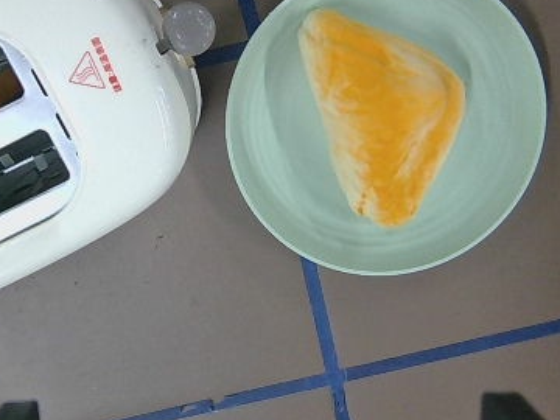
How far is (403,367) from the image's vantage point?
52.7 centimetres

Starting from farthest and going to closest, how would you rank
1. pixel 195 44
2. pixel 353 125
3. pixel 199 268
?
pixel 199 268
pixel 353 125
pixel 195 44

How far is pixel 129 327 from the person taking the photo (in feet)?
1.646

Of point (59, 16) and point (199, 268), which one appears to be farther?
point (199, 268)

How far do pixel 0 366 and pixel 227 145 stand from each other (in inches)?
9.05

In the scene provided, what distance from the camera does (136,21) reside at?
303 millimetres

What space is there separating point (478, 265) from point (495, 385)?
0.091 metres

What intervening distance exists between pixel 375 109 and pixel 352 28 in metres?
0.051

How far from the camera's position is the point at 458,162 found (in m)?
0.483

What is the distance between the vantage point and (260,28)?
0.427 m

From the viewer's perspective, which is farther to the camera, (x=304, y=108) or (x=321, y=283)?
(x=321, y=283)

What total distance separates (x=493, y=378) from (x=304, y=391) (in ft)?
0.438

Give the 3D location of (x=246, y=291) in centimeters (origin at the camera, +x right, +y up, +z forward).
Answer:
(-2.3, -5.6, 50.2)

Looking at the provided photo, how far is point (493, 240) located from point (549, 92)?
105mm

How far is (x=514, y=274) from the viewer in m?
0.515

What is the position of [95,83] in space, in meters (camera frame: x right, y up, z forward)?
(-0.079, 0.054, 0.301)

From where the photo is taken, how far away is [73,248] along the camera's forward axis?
12.82 inches

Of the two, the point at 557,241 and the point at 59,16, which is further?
the point at 557,241

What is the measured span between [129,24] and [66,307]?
0.844 feet

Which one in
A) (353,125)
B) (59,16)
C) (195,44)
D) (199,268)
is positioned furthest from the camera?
(199,268)

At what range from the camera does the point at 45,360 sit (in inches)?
19.81

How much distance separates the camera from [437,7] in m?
0.453

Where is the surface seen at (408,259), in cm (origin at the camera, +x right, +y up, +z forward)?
(8.3, -3.2, 48.8)
